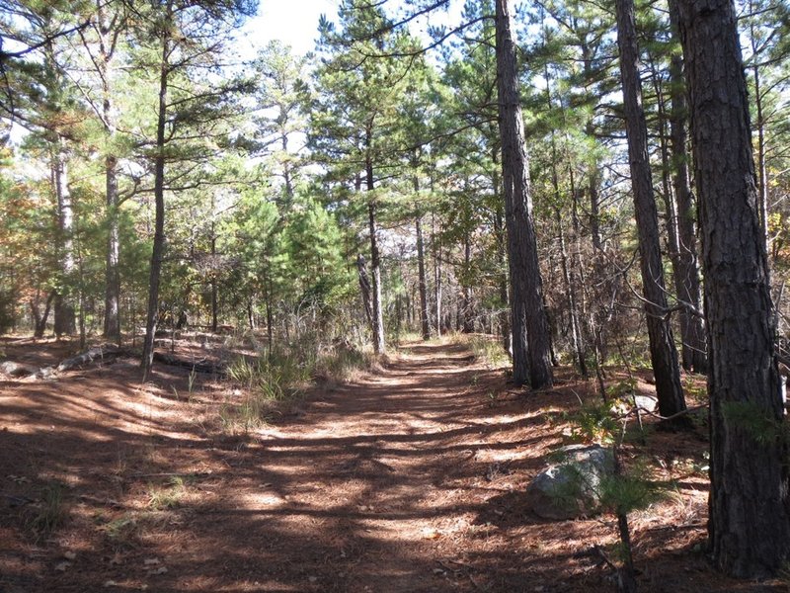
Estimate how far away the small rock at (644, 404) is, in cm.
603.9
